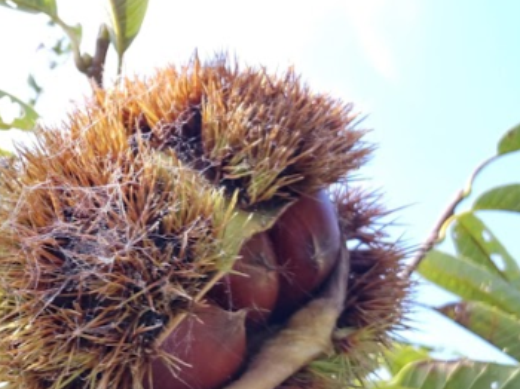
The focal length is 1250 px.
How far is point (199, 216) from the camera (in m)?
0.235
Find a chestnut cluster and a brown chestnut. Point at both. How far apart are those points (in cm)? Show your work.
Chestnut cluster: at (247, 302), depth ≈ 24.8 cm
Brown chestnut: at (305, 248), depth ≈ 25.6 cm
Offset across the image ≈ 1.6 cm
Depth offset = 25.6 - 24.8 = 0.8 cm
Total distance = √(offset across the image² + depth offset²) = √(1.6² + 0.8²) = 1.8 cm
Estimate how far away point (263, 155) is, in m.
0.248
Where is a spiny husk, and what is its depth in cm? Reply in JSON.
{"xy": [150, 263], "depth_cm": 23.4}
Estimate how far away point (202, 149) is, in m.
0.253
